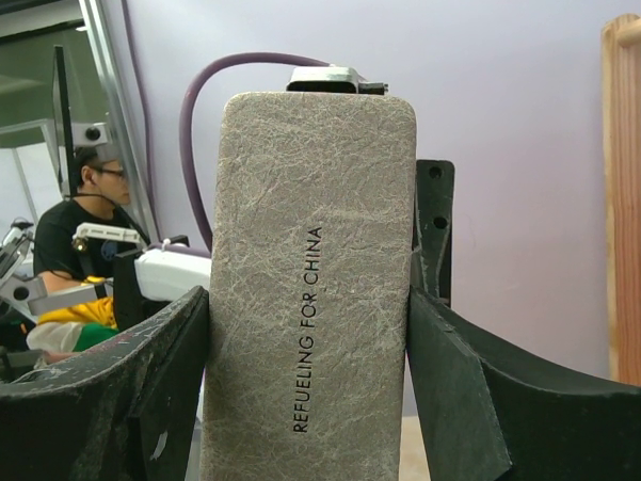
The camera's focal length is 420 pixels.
larger camera distance point (299, 410) or point (514, 112) ... Point (514, 112).
camera range to point (340, 416) ... 13 cm.
point (161, 251) compared to point (77, 329), nearer ... Point (161, 251).
point (579, 4) camera depth ... 59 cm.
lens-to-point (39, 10) distance ... 262 cm.
3D distance between point (161, 251) and point (77, 329) ... 48 cm.
